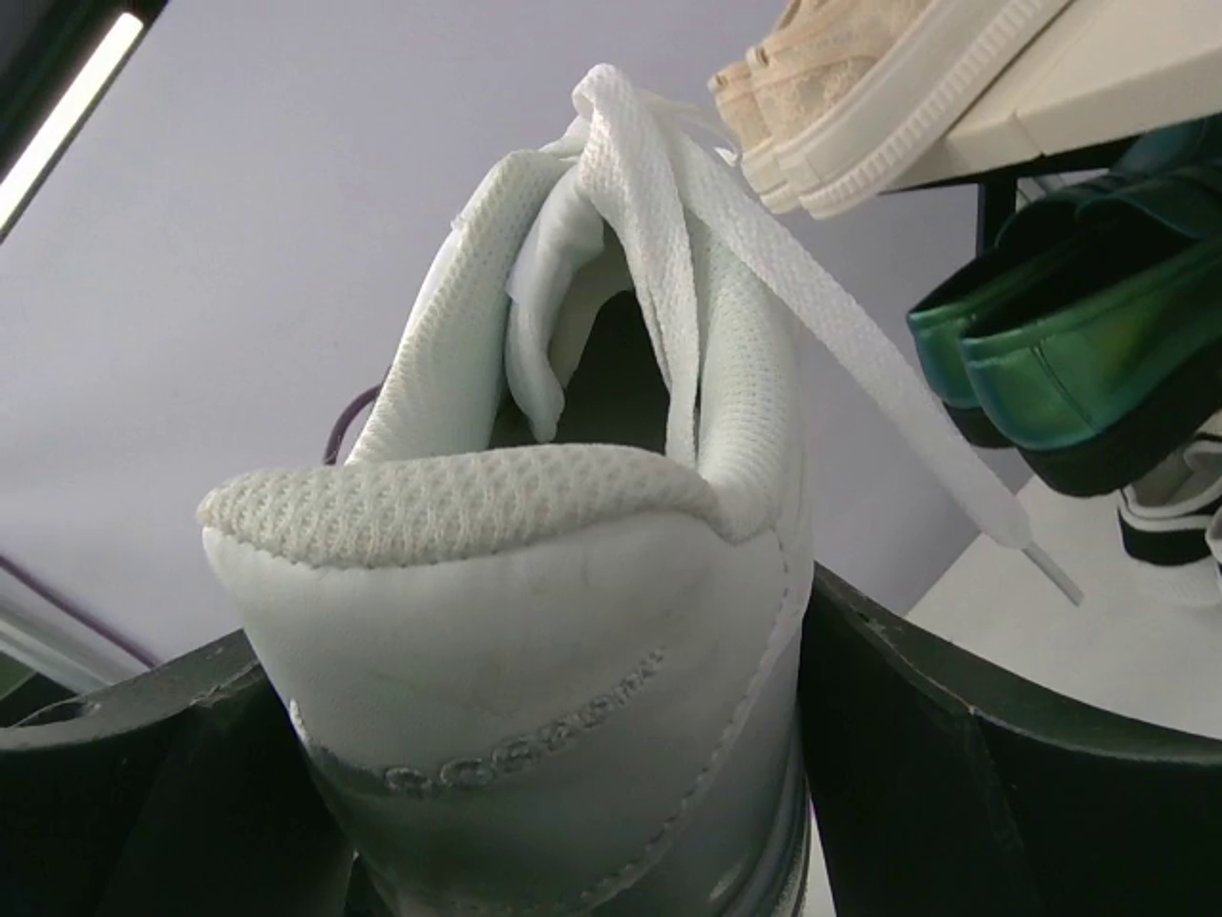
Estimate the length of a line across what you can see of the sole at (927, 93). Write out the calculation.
Physical span ≈ 4.2 cm
Edge pixels: (890, 52), (953, 123)
Span in pixels = √((953 − 890)² + (123 − 52)²) = 95 px
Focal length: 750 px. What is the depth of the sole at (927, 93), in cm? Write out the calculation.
Depth = focal length × physical span ÷ span in pixels = 750 × 4.2 ÷ 95 = 33.2 cm
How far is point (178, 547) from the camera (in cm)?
75.1
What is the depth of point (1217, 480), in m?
0.493
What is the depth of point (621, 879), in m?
0.096
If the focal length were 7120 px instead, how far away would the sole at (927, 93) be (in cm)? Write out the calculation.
Depth = focal length × physical span ÷ span in pixels = 7120 × 4.2 ÷ 95 = 314.8 cm
